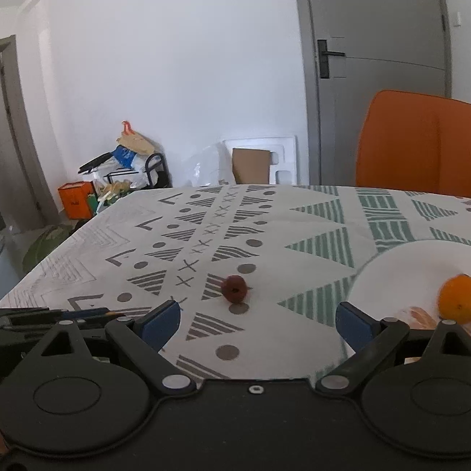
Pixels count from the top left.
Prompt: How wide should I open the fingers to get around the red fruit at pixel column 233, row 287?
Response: My estimate is 2.3 centimetres.

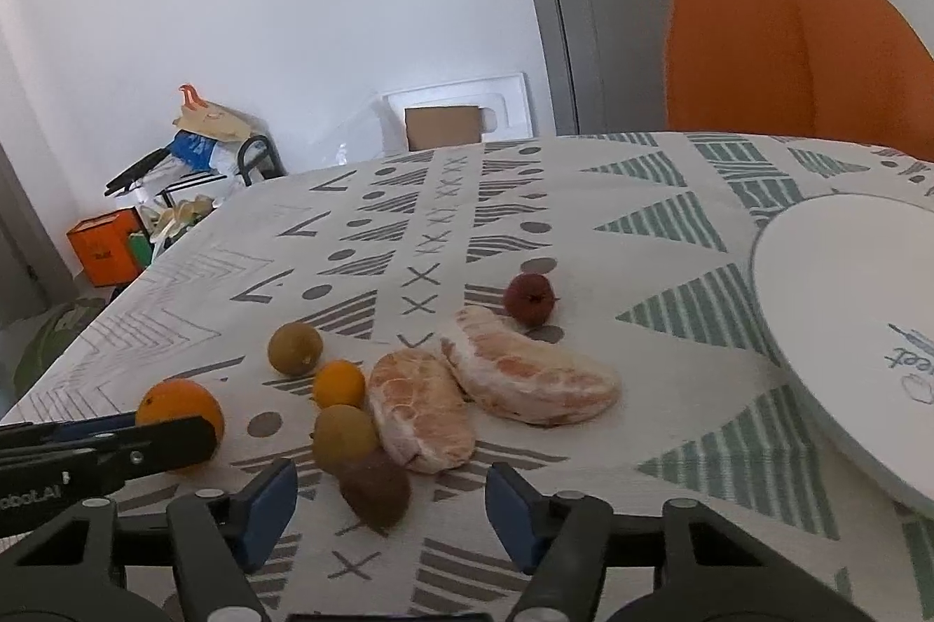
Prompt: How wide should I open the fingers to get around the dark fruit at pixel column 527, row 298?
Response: My estimate is 2.3 centimetres.

